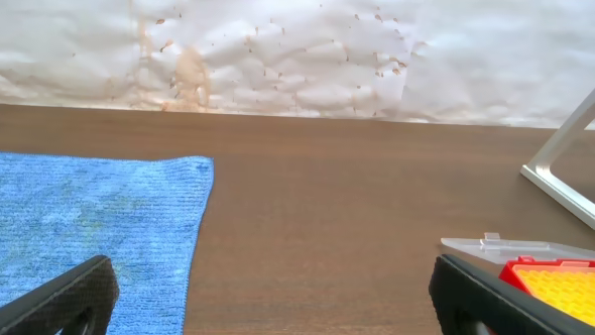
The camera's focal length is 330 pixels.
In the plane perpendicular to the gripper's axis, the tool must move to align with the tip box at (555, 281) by 8.2 inches right and 4.6 inches down.
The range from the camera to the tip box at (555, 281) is 9.5 inches.
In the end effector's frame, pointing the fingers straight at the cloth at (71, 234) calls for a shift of 8.2 inches left and 5.7 inches down.
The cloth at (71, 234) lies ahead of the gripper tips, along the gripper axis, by 6.8 inches.
